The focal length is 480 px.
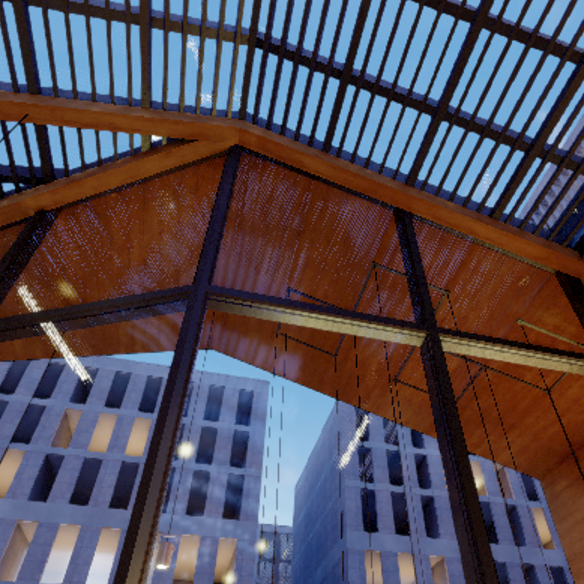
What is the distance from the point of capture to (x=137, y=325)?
25.6 feet

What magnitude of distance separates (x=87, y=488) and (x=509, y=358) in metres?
31.5

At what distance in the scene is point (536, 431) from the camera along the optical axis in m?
7.28

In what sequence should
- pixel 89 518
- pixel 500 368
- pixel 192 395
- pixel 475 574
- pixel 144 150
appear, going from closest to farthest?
pixel 475 574 → pixel 144 150 → pixel 500 368 → pixel 89 518 → pixel 192 395

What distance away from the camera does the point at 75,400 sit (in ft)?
101

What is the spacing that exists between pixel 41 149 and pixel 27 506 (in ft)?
82.2

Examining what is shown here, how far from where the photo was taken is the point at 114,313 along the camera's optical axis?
4077mm

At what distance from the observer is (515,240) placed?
5.34m

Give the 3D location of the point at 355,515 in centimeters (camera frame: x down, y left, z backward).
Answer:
(1338, -379, -2723)

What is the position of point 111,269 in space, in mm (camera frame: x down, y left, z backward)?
(-277, 2488, -6954)

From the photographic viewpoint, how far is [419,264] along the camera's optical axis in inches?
190

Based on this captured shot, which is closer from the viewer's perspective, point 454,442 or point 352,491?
point 454,442

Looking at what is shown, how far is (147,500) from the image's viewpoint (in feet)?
8.47

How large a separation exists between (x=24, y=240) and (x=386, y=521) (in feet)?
90.5

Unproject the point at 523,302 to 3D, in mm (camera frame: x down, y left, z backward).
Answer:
(149, -3013, -6071)

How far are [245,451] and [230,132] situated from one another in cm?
2804

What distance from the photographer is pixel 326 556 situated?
96.8 ft

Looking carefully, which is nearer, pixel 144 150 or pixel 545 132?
pixel 545 132

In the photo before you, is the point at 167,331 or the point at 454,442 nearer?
the point at 454,442

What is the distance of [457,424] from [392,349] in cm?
386

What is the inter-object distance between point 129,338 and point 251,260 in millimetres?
2515

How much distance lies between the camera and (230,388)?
32351mm

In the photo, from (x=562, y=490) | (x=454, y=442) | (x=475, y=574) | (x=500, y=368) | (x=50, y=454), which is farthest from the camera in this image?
(x=50, y=454)
